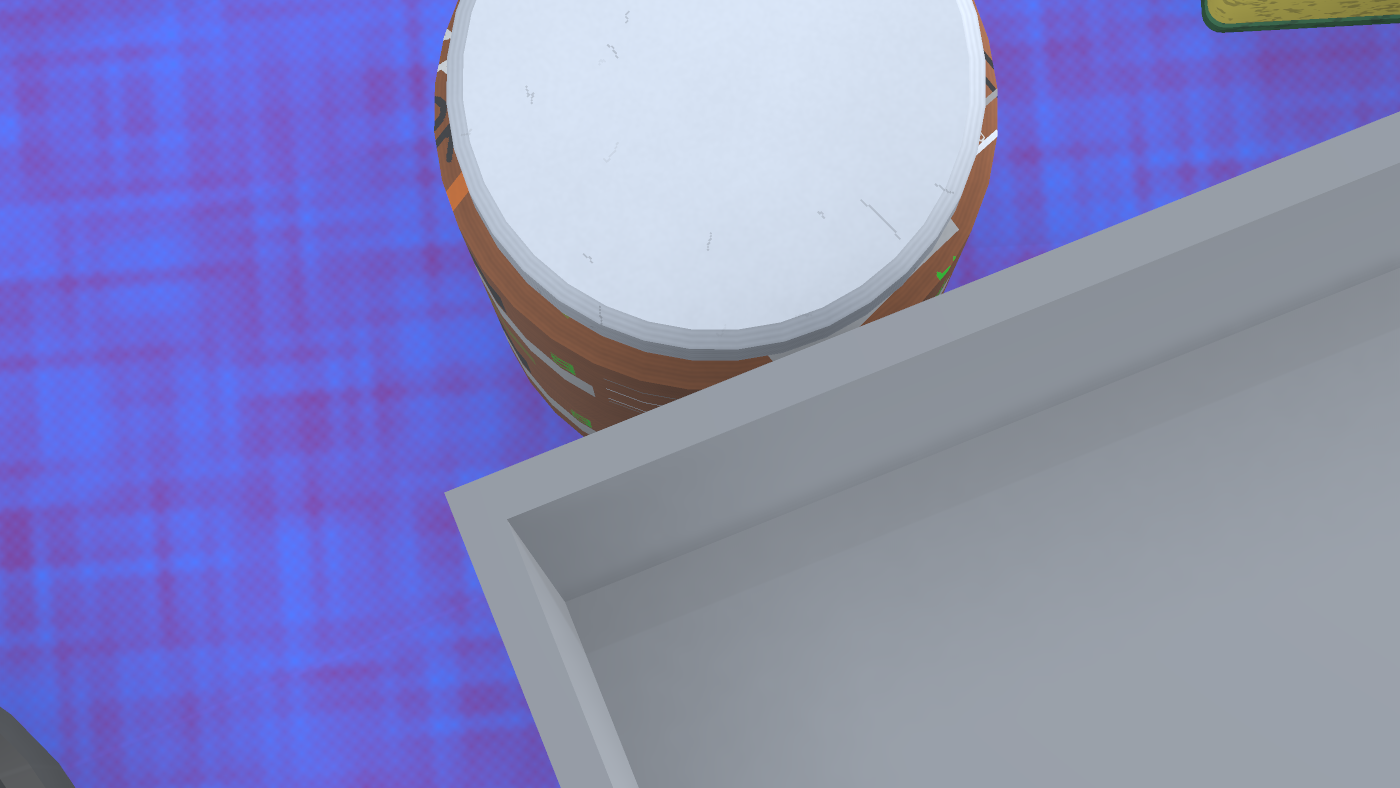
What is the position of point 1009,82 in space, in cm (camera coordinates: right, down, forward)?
(4.7, -4.8, 59.3)

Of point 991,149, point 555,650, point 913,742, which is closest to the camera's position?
point 555,650

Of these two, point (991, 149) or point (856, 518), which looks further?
point (856, 518)

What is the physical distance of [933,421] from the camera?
0.520 metres

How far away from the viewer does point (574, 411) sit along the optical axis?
54.5cm

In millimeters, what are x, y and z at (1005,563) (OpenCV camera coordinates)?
(46, 25, 582)

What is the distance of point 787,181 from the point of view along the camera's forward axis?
0.440 meters

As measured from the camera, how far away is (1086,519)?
1.913ft

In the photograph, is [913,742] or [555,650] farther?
[913,742]

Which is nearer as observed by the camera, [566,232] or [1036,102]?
[566,232]

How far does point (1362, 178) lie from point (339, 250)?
0.696ft

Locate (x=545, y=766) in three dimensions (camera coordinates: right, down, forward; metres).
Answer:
(-0.023, 0.056, 0.582)

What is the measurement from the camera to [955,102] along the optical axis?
0.441m

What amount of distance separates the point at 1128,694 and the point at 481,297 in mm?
115

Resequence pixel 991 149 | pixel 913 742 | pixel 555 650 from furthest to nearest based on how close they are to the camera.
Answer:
pixel 913 742 > pixel 991 149 > pixel 555 650

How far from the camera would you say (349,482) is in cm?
58.7

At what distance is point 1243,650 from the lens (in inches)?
22.87

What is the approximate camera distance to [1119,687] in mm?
580

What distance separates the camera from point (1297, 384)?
585mm

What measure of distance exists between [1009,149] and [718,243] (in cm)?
16.0

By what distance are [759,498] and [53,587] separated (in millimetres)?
120

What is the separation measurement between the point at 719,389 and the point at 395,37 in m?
0.191

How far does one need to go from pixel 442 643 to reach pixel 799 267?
16.2cm
